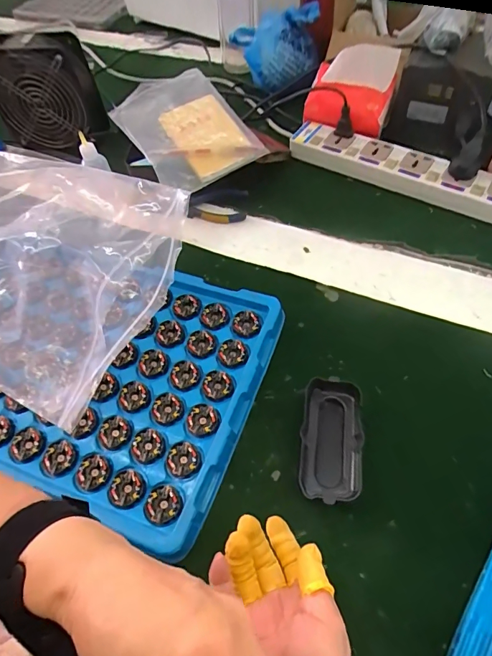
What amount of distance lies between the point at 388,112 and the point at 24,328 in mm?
605

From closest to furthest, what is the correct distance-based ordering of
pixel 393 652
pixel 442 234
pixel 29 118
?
1. pixel 393 652
2. pixel 442 234
3. pixel 29 118

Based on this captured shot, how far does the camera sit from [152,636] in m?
0.17

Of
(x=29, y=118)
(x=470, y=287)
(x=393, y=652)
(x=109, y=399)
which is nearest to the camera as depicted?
(x=393, y=652)

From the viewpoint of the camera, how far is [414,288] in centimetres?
47.0

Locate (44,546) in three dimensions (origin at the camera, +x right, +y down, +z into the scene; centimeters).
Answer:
(-10.5, 11.4, 21.2)

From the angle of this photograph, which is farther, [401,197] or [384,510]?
[401,197]

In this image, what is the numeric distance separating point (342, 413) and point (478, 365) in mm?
153

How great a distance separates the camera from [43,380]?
429 millimetres

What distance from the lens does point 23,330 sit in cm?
46.9

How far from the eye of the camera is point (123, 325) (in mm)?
456

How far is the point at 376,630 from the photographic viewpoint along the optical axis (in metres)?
0.31

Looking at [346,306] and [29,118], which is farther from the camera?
[29,118]

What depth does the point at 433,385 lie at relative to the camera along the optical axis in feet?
1.33

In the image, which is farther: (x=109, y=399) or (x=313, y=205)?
(x=313, y=205)

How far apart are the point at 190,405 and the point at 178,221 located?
0.20 m

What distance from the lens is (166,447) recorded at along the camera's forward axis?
386 mm

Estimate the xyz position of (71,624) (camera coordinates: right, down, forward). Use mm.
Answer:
(-82, 140, 192)

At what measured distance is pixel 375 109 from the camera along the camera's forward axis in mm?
595

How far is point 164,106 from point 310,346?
0.42 meters

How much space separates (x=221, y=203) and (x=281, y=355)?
25.9 cm

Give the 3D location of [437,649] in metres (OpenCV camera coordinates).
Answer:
(0.141, 0.238, 0.298)

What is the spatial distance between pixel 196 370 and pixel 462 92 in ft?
1.71
